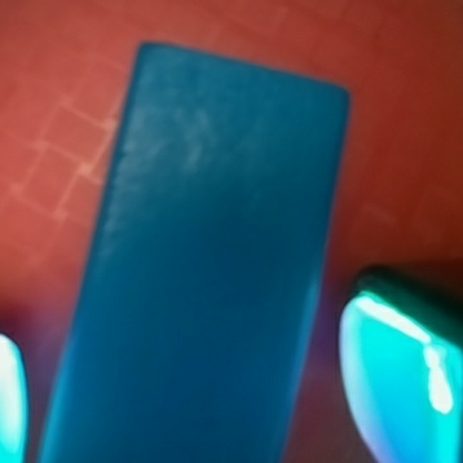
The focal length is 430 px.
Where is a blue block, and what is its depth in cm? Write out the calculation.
Position in the image: (214, 281)
Edges: (89, 262), (314, 315)
Size in the image = sqrt((314 - 89)^2 + (315 - 262)^2) = 231 px
Physical size: about 3.7 cm
Depth = focal length * physical size / size in the image = 430 * 3.7 / 231 = 6.9 cm
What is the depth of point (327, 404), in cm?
7.1
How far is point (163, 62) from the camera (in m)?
0.070
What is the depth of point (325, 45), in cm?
7.6
